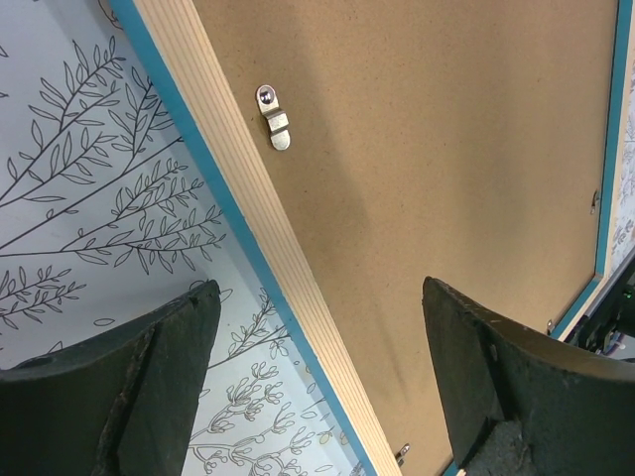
How far away along the pointing direction is the metal clip at (276, 118) from the gripper fingertips? Report lengths in inches.
=> about 1.5 inches
To center the gripper on the metal clip at (276, 118), go left or right?
=> left
